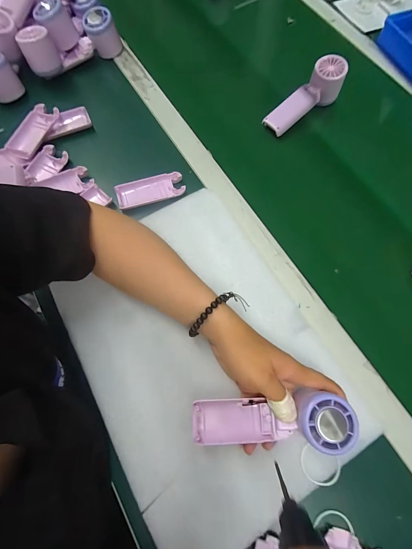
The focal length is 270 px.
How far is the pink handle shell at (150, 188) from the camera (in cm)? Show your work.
Opposite edges: (117, 202), (184, 185)
Actual size ≈ 10.9 cm
Apparent size = √((184 − 117)² + (202 − 185)²) = 69 px
Depth = focal length × actual size / apparent size = 270 × 10.9 / 69 = 42.7 cm
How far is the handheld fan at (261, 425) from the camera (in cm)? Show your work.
Opposite edges: (192, 411), (358, 425)
Actual size ≈ 18.0 cm
Apparent size = √((358 − 192)² + (425 − 411)²) = 167 px
Depth = focal length × actual size / apparent size = 270 × 18.0 / 167 = 29.1 cm
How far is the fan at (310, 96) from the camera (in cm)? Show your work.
Opposite edges: (345, 59), (275, 135)
Actual size ≈ 18.3 cm
Apparent size = √((345 − 275)² + (135 − 59)²) = 103 px
Depth = focal length × actual size / apparent size = 270 × 18.3 / 103 = 48.0 cm
